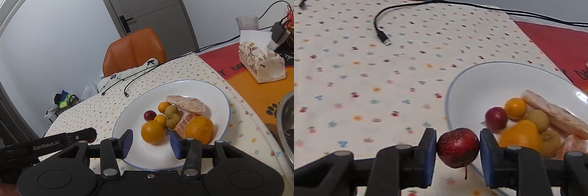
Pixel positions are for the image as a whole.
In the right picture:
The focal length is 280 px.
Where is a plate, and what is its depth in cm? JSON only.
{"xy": [473, 77], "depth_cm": 29.0}
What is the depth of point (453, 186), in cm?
21.2
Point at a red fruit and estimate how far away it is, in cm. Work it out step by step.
Pixel: (457, 148)
Endpoints: (448, 166), (467, 128)
Apparent span = √((467 - 448)² + (166 - 128)²) = 42 px
Real span ≈ 2.2 cm
Depth = focal length × real span / apparent span = 280 × 2.2 / 42 = 14.7 cm
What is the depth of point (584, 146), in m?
0.266
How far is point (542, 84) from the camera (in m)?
0.328
